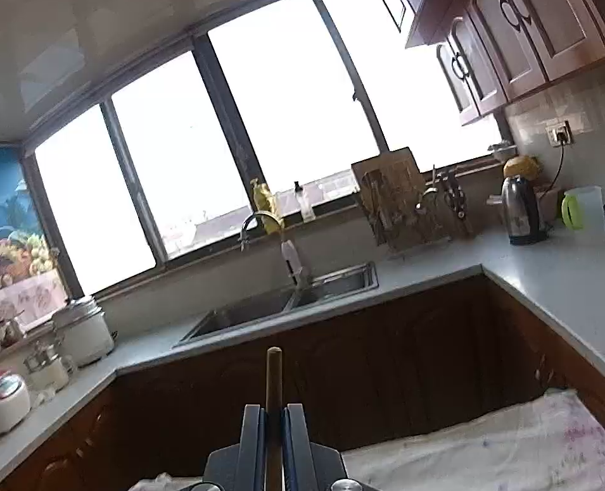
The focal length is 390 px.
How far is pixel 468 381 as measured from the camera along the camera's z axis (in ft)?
3.991

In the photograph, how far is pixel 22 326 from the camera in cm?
158.3

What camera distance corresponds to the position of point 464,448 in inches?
18.36

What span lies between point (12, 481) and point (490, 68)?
1975 millimetres

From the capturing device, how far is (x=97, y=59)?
1758mm

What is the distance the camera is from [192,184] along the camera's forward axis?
2038 mm

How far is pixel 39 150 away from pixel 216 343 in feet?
6.282

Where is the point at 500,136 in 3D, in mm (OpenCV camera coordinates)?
(1005, -589, 1755)

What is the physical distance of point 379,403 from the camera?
4.200ft

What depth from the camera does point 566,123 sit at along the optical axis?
3.906 feet

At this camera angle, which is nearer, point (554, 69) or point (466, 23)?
point (554, 69)

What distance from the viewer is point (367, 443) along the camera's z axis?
1309mm

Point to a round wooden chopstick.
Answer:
(275, 381)

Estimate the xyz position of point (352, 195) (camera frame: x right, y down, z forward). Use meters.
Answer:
(0.236, -0.240, 1.826)

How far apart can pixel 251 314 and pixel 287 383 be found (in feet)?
1.311

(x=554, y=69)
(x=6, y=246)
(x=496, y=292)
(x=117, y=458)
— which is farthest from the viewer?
(x=6, y=246)

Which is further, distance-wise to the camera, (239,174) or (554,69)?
(239,174)

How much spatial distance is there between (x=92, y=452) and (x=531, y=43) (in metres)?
1.873
